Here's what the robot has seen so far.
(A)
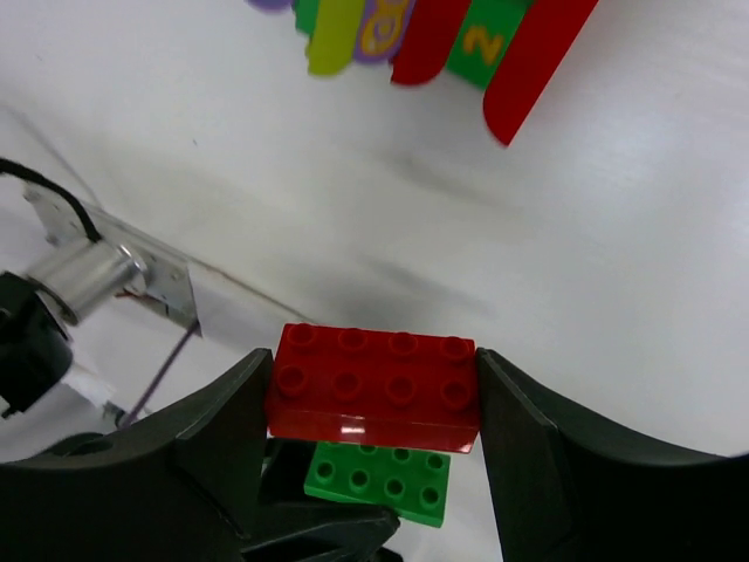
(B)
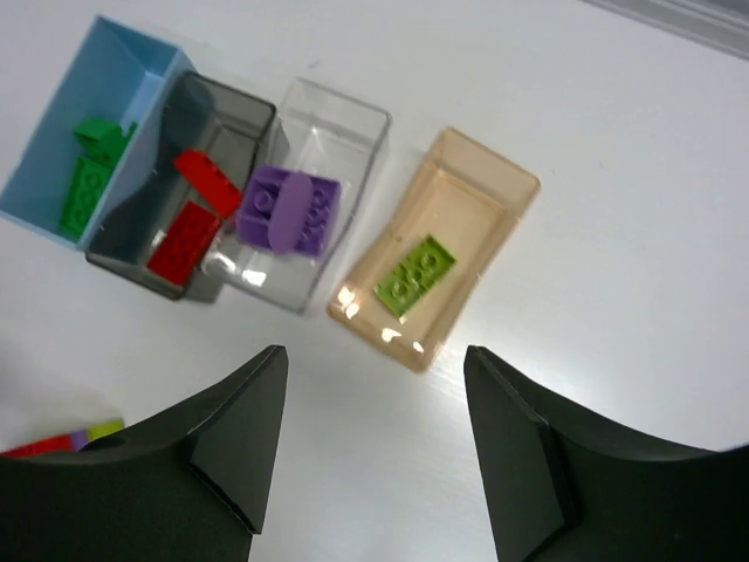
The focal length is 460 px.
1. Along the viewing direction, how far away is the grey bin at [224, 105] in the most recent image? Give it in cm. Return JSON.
{"estimate_cm": 37.3}
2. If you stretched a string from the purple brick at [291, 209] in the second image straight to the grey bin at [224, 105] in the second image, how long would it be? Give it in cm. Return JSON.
{"estimate_cm": 11.6}
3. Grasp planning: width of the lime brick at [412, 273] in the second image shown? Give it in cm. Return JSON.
{"estimate_cm": 3.2}
